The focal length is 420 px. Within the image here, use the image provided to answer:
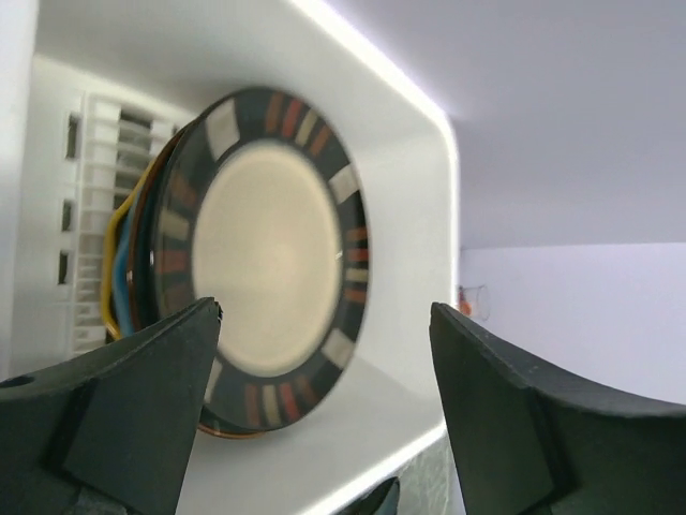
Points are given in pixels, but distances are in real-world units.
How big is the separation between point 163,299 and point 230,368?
0.07 metres

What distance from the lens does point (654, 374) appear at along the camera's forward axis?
0.70 meters

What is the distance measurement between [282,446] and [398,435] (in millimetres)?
92

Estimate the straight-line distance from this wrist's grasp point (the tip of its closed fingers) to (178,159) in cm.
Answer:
11.4

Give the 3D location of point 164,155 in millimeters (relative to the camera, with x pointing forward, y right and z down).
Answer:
(207, -88, -52)

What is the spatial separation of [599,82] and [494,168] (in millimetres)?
186

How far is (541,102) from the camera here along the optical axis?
0.32 m

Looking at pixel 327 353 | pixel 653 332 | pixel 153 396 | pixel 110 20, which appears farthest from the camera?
pixel 653 332

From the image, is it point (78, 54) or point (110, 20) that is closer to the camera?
point (110, 20)

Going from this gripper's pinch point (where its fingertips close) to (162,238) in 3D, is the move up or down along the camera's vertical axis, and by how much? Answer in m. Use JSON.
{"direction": "up", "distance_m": 0.028}

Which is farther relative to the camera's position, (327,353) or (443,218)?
(443,218)

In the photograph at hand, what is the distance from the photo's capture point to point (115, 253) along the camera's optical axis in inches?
9.35

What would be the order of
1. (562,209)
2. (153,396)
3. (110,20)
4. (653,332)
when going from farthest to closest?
(653,332) → (562,209) → (110,20) → (153,396)

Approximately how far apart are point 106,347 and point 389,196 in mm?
338

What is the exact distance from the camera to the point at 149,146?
0.30m

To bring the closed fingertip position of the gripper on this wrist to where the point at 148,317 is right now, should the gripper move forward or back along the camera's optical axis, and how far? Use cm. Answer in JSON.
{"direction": "forward", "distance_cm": 4.7}

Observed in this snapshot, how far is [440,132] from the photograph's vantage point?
14.41 inches

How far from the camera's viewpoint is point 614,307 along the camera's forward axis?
2.425ft

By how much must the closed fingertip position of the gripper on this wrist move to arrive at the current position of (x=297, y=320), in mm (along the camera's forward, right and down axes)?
(160, -26, 26)

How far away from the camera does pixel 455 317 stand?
125mm

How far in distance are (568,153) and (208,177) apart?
35.3 cm

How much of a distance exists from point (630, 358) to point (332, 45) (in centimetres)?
75.4

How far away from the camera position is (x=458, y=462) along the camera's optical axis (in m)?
0.11

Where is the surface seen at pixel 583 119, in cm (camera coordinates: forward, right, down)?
(34.0, 19.8, -11.5)

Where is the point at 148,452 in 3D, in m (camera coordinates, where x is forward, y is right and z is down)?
(0.096, -0.044, 0.044)

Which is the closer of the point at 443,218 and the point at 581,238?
the point at 443,218

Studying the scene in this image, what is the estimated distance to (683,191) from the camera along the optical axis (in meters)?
0.48
